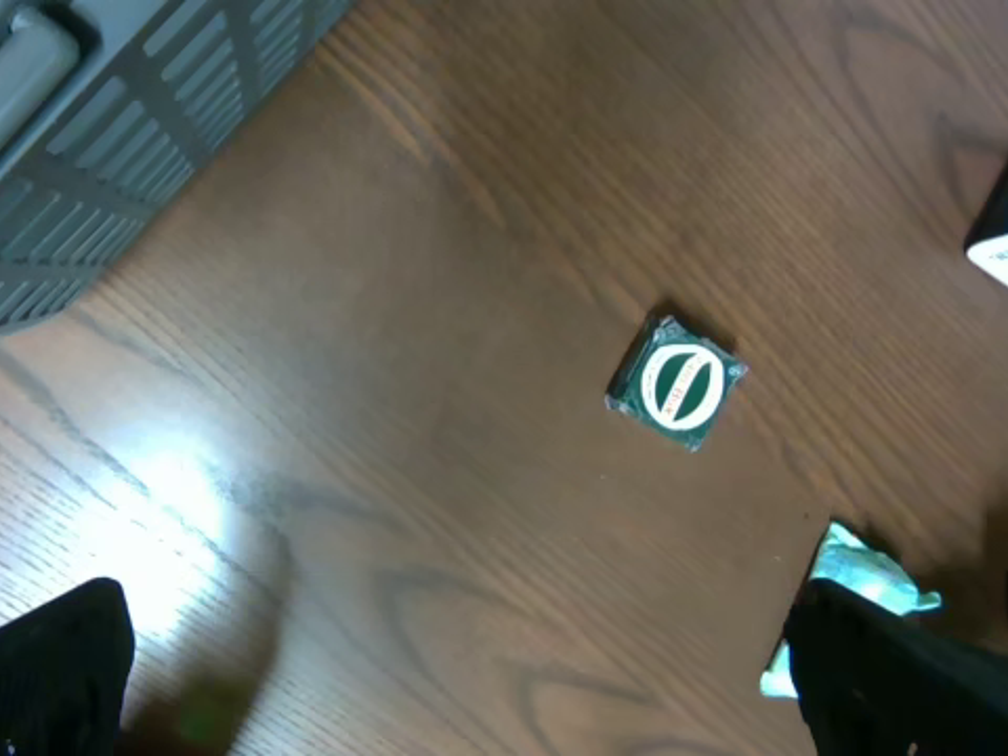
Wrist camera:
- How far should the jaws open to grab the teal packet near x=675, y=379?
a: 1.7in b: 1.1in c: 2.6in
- c
